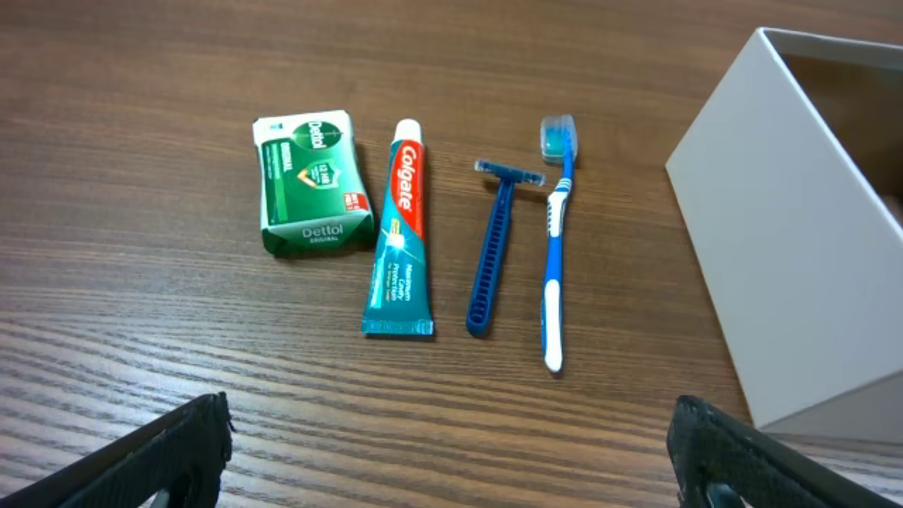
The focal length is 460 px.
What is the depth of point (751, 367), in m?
0.224
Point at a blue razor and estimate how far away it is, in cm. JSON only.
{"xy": [512, 175], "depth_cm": 28.4}
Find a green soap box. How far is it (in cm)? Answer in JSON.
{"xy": [315, 203], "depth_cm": 23.5}
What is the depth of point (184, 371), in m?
0.203
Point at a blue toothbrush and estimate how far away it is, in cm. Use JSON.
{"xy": [556, 129], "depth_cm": 32.2}
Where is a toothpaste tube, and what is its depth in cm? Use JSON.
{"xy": [397, 315], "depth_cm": 22.4}
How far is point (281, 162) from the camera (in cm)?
24.6
